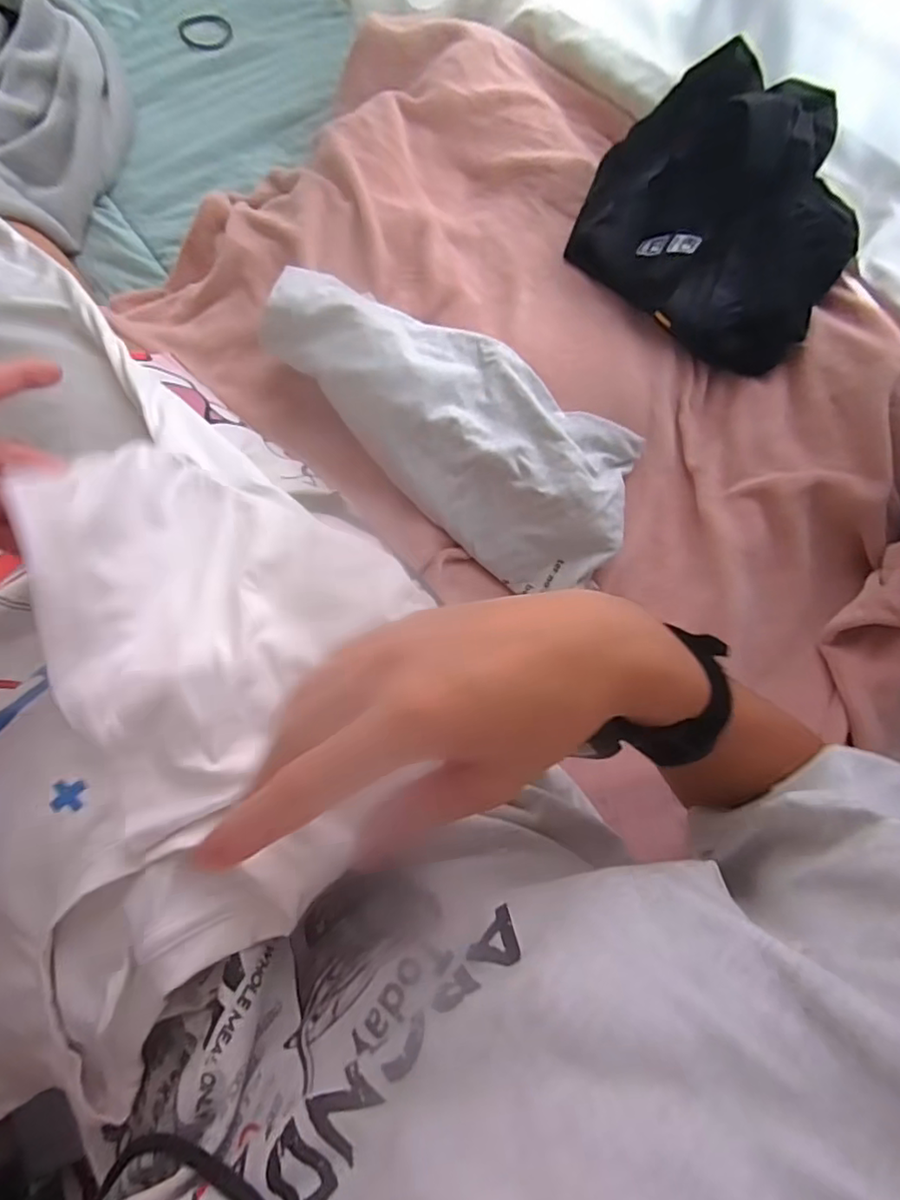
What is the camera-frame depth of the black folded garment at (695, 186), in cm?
52.9
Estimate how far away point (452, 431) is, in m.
0.45
